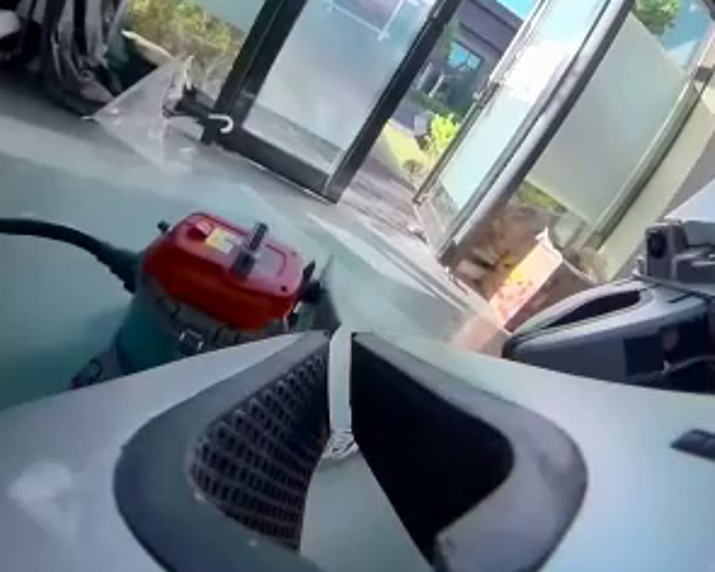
(1) Let me know the depth of pixel (187,56). In m, please.
Solution: 1.58 m
(2) Compute the depth of pixel (381,233) in camera coordinates. In m, please.
Solution: 2.14 m
(3) the depth at pixel (478,141)? In m, please.
Solution: 2.25 m
(4) Report the depth value at pixel (660,195). In m, please.
Solution: 1.98 m
(5) What's the distance to pixel (253,166) from the camera position? In m, please.
Solution: 1.88 m
(6) What's the camera depth reading for pixel (39,61)? In m, please.
Solution: 1.16 m
(7) Distance of pixel (296,238) from camera < 2 m? Write 1 for yes and 0 for no.
Solution: 1
